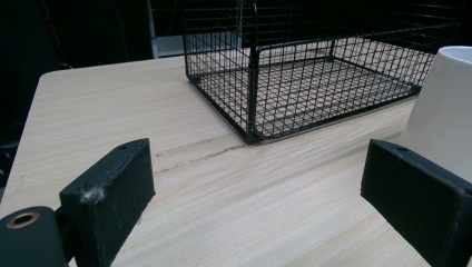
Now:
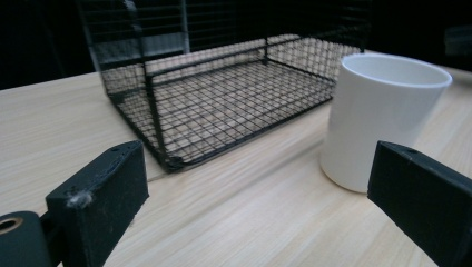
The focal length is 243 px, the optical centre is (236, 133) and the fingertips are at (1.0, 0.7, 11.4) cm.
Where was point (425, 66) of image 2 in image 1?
out of view
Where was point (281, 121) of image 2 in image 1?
[352, 113]
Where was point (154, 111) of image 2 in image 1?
[254, 82]
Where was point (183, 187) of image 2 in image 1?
[263, 157]
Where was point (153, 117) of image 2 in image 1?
[251, 88]
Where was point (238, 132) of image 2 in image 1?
[313, 117]
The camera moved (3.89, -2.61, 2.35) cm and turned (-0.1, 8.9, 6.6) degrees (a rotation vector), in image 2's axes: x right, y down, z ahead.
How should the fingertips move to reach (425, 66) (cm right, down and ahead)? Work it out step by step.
Same point in image 1: out of view, so can't triangulate
Estimated depth ≈ 18.7 cm
Right of the camera ≈ 14.8 cm
Down from the camera ≈ -5.3 cm
Offset = (right, down, depth) - fingertips = (14.8, -5.3, 18.7) - (1.0, 0.7, 11.4) = (13.8, -6.0, 7.3) cm
Is that point where the fingertips would close? no
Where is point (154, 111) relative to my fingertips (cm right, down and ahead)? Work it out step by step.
Same point in image 1: (254, 82)
Lens distortion: small
With the camera's turn undone = (254, 82) rotated by (0.1, -8.9, -6.6) degrees = (210, 82)
Shift in x = 210 - 154 = 56 px
Pixels from centre = 210 - 236 = -26 px
Depth = (focal length · move right - pixels from centre · move ahead) / shift = (243 · 3.89 - (-26) · 2.35) / 56 = (945.27 - (-61.1)) / 56 = 1006.37 / 56 = 18.0 cm
Right of the camera = (x - centre x) · depth / focal length = (154 - 236) · 18.0 / 243 = -6.1 cm
Down from the camera = (y - centre y) · depth / focal length = (111 - 133) · 18.0 / 243 = -1.6 cm
Offset = (right, down, depth) - fingertips = (-6.1, -1.6, 18.0) - (1.0, 0.7, 11.4) = (-7.1, -2.3, 6.6) cm
Is that point where the fingertips would close? no
